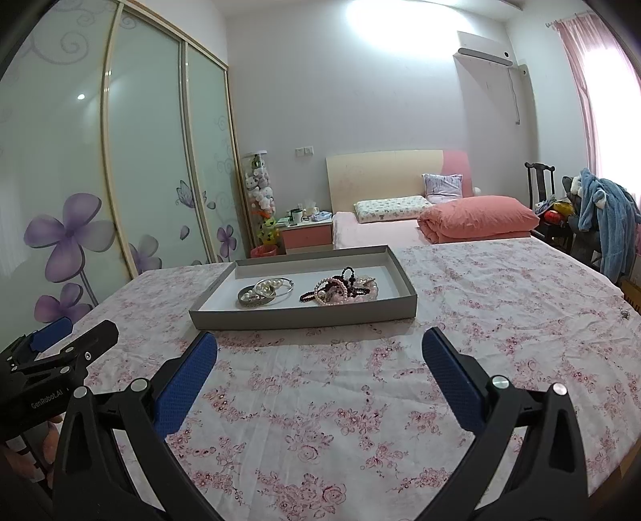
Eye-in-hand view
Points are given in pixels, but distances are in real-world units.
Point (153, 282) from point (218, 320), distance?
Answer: 15.1 in
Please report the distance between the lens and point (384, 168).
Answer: 85.9 in
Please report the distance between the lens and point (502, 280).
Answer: 13.6 in
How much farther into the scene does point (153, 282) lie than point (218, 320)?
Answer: 9.1 in
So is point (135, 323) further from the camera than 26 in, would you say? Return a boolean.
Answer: false
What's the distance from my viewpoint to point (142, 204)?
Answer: 40.7 in
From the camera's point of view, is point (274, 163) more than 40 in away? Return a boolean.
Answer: true
